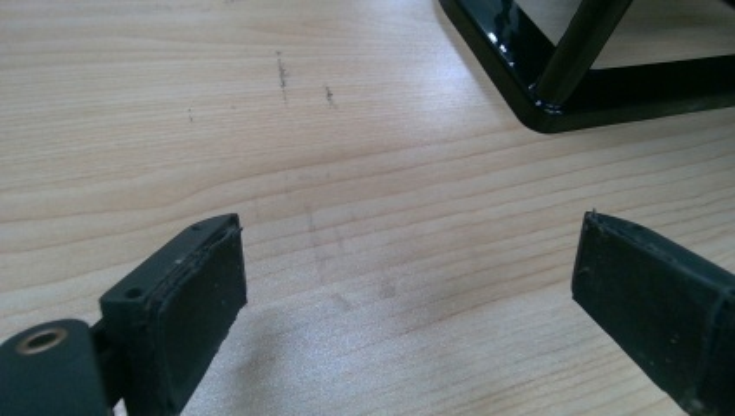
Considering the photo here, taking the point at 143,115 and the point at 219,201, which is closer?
the point at 219,201

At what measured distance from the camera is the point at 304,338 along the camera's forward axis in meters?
0.118

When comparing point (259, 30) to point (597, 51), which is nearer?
point (597, 51)

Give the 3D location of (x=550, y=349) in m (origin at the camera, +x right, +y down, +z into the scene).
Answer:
(0.060, 0.046, 0.123)

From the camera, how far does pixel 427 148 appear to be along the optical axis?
6.64 inches

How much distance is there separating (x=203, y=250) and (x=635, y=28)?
298 mm

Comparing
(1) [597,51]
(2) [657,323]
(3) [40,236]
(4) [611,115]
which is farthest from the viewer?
(4) [611,115]

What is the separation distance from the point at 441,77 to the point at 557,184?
0.081 metres

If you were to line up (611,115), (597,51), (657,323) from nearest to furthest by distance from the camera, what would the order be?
(657,323) → (597,51) → (611,115)

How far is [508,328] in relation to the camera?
0.126 metres

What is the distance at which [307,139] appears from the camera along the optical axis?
165mm

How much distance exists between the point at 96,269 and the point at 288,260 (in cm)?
6.3

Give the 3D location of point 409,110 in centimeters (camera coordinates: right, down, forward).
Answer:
(2.0, -4.7, 18.2)

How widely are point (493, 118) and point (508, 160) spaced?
2.7cm

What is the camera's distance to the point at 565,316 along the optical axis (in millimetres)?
130

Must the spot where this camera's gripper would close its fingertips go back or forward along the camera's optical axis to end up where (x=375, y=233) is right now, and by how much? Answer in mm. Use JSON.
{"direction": "forward", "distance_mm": 28}

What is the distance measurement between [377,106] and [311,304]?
0.101 meters

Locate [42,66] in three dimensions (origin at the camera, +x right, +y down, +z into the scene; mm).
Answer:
(-151, -66, 173)

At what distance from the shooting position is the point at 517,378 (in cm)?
11.7

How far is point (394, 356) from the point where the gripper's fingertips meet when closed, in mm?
39

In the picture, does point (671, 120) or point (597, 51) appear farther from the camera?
point (671, 120)

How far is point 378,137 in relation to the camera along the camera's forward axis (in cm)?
16.9

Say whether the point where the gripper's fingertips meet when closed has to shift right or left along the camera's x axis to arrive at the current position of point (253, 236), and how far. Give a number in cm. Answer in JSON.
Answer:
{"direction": "left", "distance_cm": 5.1}

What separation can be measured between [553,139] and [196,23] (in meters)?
0.197

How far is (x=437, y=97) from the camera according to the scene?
0.618ft

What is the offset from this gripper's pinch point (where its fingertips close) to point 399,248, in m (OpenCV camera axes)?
(0.002, 0.007, 0.025)

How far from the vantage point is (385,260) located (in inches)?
5.34
